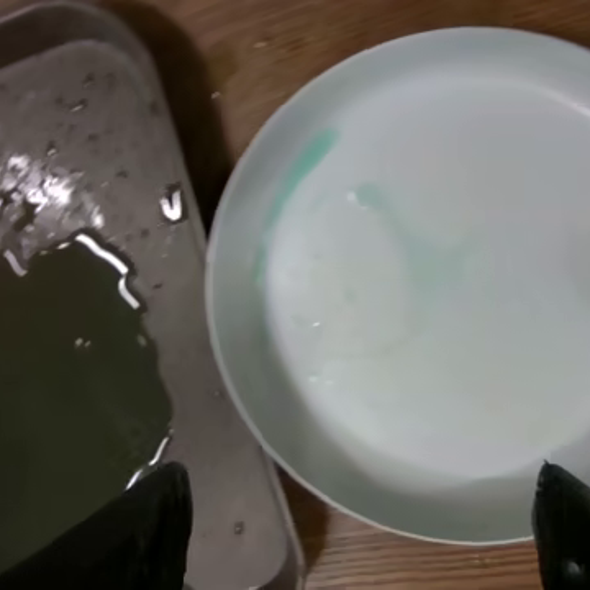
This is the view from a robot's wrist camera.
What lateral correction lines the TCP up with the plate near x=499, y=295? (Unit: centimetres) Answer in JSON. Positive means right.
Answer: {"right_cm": 5.3}
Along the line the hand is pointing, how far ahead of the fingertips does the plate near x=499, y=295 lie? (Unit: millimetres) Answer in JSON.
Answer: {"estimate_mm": 119}
